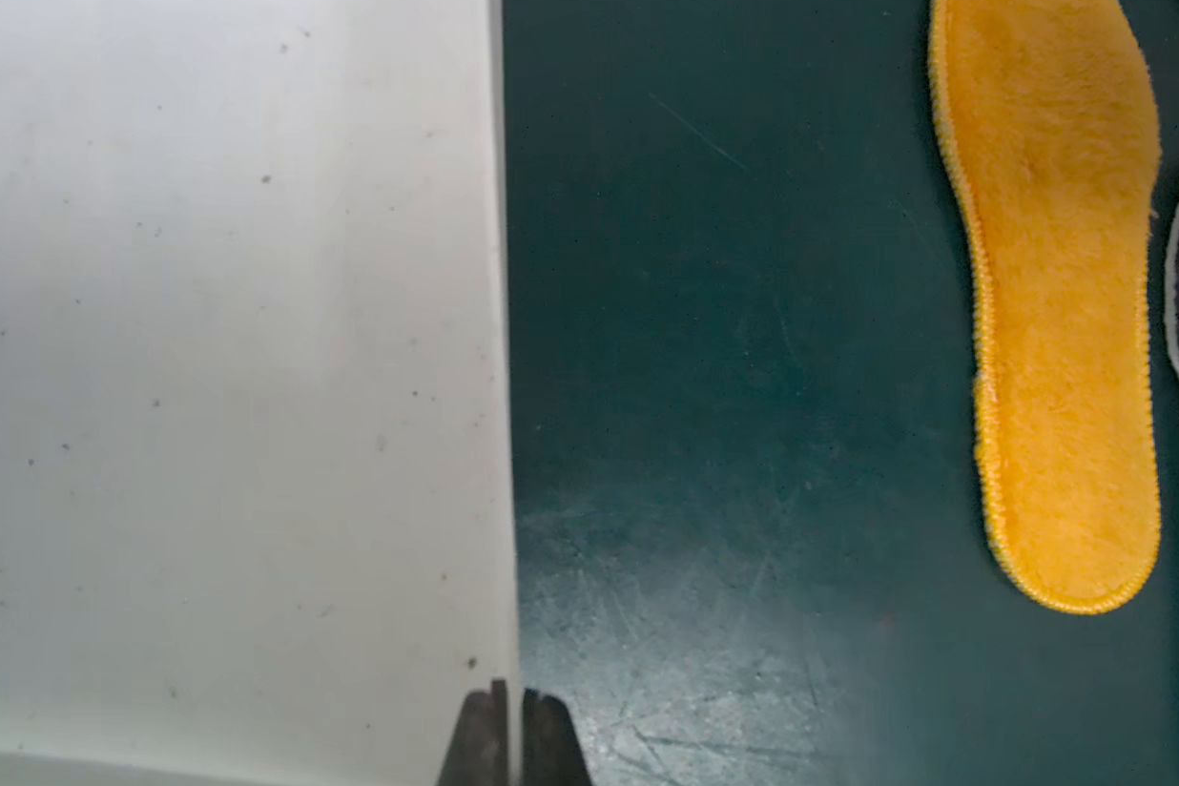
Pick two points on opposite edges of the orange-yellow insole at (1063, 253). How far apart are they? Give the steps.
Real size ≈ 6.4 cm
Edges: (972, 265), (1147, 243)
Size in pixels = √((1147 − 972)² + (265 − 243)²) = 176 px
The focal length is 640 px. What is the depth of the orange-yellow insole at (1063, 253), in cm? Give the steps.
Depth = focal length × real size / size in pixels = 640 × 6.4 / 176 = 23.3 cm
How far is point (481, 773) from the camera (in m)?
0.077
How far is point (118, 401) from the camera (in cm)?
15.6
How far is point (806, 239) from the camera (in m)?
0.221
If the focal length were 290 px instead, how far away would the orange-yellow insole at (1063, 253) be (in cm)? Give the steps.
Depth = focal length × real size / size in pixels = 290 × 6.4 / 176 = 10.5 cm
